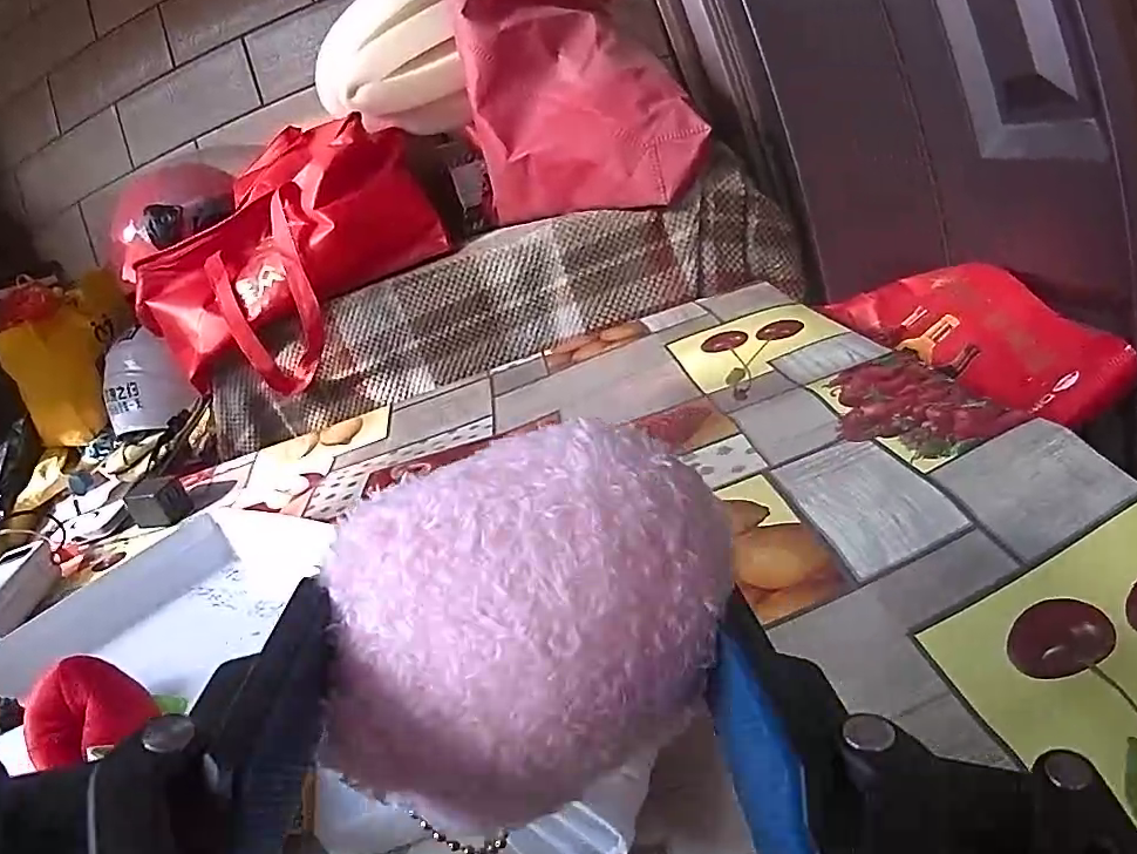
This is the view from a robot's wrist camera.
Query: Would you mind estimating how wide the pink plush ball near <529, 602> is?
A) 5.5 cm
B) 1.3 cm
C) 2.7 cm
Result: A)
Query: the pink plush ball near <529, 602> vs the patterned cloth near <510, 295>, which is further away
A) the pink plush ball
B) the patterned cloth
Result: B)
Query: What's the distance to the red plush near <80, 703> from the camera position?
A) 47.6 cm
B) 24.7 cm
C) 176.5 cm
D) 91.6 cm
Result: B)
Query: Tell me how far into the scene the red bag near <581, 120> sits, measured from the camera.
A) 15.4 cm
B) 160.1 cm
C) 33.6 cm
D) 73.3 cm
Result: D)
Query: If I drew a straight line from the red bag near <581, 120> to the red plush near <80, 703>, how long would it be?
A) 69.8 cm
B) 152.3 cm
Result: A)
